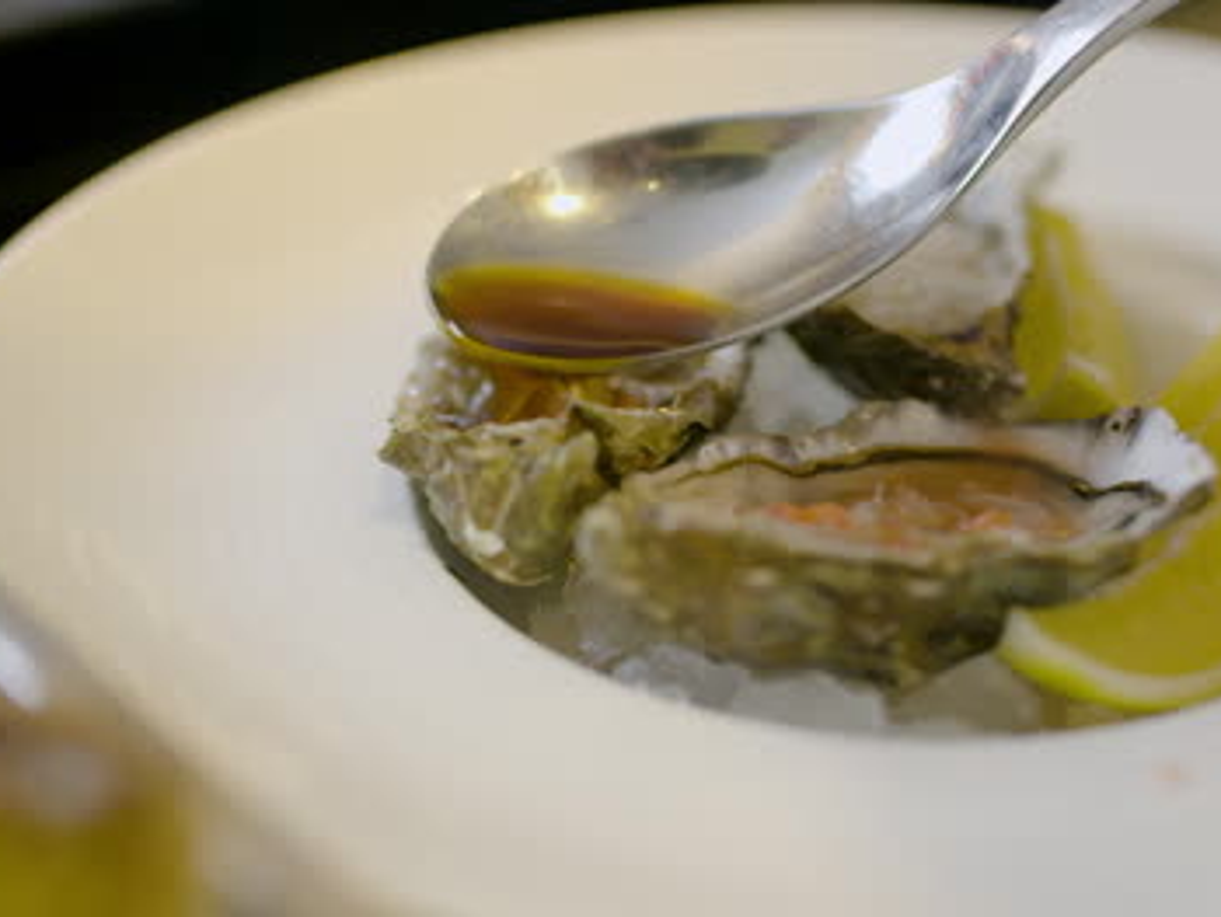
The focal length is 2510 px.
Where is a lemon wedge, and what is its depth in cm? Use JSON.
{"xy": [1208, 594], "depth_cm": 35.4}
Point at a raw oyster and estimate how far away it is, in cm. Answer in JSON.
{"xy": [884, 535], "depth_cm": 34.2}
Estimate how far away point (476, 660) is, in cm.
33.0
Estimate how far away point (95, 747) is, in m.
0.268
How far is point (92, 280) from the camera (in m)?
0.395
